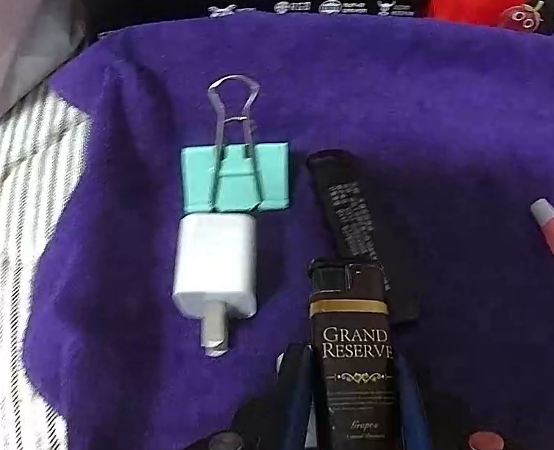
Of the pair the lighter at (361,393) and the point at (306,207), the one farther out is the point at (306,207).
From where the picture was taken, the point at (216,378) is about one hundred forty-eight millimetres away.
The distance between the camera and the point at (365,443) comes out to one hundred three millimetres.
